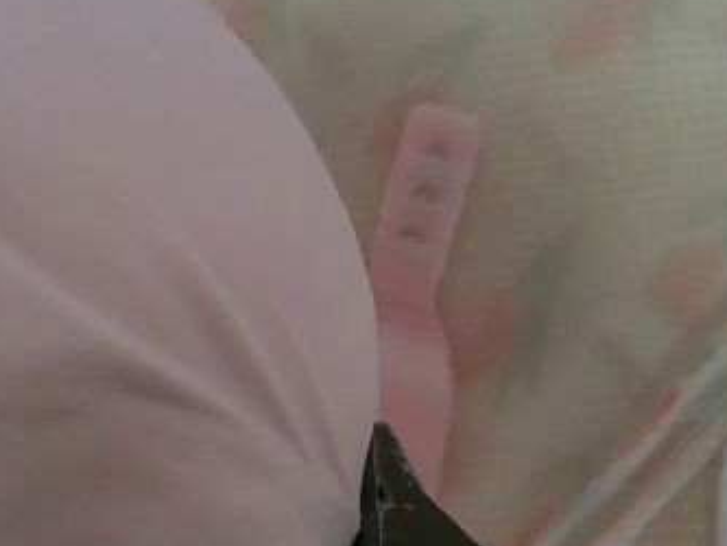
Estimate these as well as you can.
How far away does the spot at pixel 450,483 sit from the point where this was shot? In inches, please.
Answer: 8.1 inches
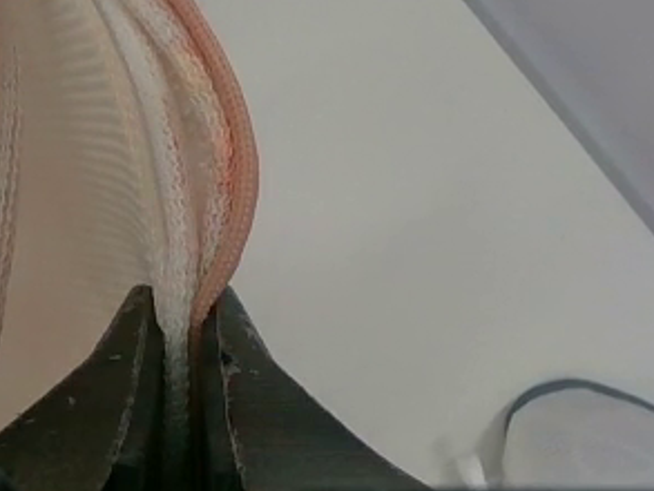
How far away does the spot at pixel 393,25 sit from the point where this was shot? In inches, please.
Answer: 23.5 inches
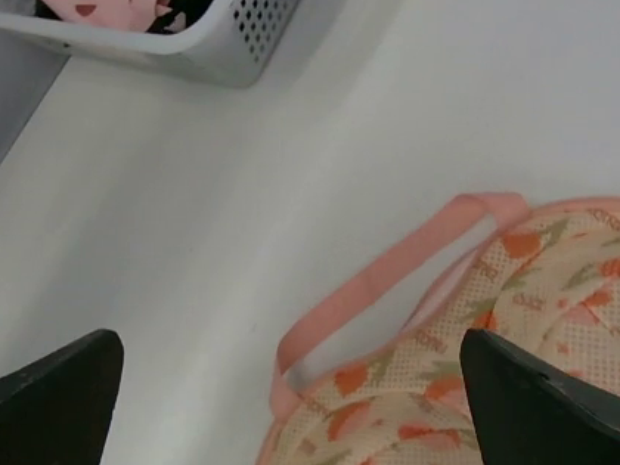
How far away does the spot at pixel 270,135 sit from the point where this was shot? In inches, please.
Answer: 17.9 inches
